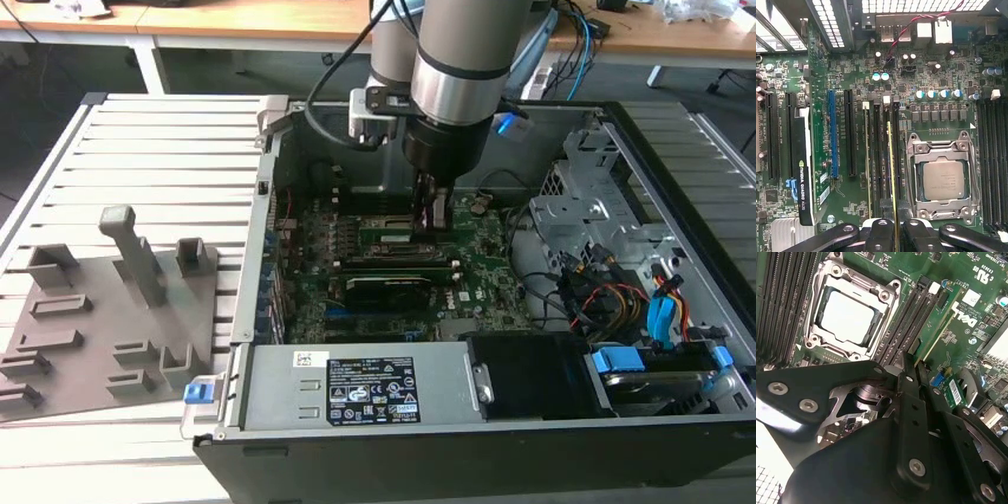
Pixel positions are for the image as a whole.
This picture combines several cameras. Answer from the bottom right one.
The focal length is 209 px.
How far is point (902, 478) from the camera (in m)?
0.061
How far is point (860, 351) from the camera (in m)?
0.216
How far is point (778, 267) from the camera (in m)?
0.182
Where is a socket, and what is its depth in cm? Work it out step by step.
Pixel: (849, 317)
Edges: (837, 355), (860, 274)
Apparent size = sqrt((860 - 837)^2 + (355 - 274)^2) = 84 px
Physical size: about 8.3 cm
Depth = focal length * physical size / apparent size = 209 * 8.3 / 84 = 20.7 cm
